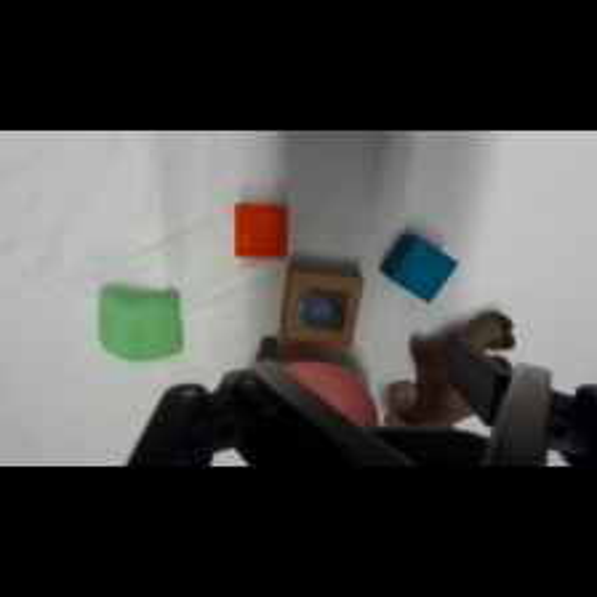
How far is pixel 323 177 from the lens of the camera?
378 mm

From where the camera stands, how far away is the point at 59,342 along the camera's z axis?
42.5cm

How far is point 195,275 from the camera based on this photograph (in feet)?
1.333

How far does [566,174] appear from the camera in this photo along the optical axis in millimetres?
384

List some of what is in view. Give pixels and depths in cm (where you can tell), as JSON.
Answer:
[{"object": "black linkage", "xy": [254, 419]}, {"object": "green triangle", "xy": [139, 321], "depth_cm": 38.0}, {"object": "red block", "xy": [262, 230], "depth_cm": 34.5}]

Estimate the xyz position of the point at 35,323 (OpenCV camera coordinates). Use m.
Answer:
(-0.341, 0.028, 0.417)

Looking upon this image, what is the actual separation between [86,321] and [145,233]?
0.470 feet

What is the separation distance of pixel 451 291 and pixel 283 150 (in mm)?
274

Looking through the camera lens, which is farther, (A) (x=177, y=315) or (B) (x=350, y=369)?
(B) (x=350, y=369)

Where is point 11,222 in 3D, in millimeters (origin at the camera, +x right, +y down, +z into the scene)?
(-342, -95, 383)

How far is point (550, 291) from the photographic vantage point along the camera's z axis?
0.424m

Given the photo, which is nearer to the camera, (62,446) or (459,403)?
(459,403)

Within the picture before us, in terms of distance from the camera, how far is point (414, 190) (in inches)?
15.16

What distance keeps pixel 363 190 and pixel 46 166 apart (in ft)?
1.199

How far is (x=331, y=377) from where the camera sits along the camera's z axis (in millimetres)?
439

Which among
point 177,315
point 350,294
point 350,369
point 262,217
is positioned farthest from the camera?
point 350,369

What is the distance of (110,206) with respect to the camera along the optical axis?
1.249ft

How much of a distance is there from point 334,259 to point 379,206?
8.3 cm
